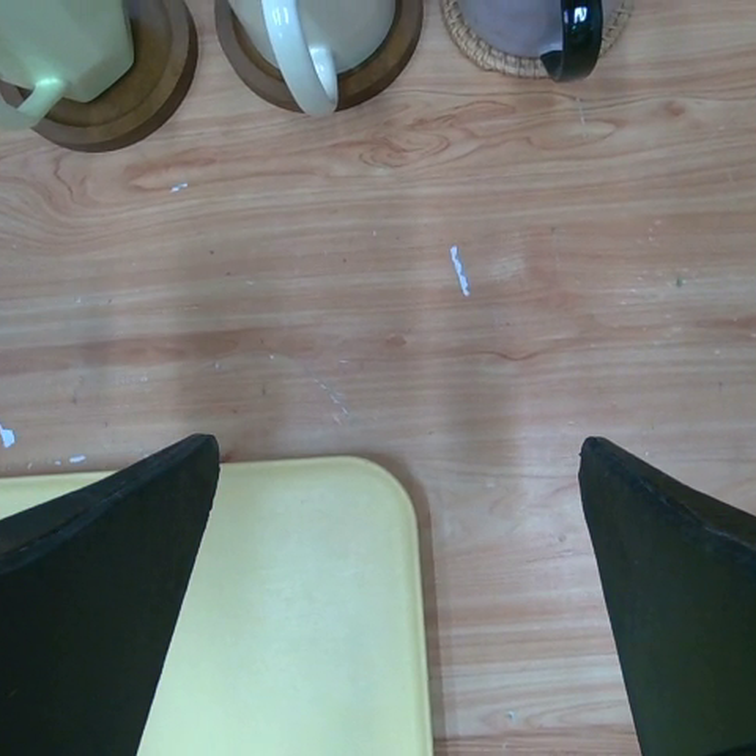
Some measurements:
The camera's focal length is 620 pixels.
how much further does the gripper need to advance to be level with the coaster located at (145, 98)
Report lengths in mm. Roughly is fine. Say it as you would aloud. Two hundred thirty-five millimetres.
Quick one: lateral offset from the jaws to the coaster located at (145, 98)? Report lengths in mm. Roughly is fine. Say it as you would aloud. Left one hundred thirty-nine millimetres.
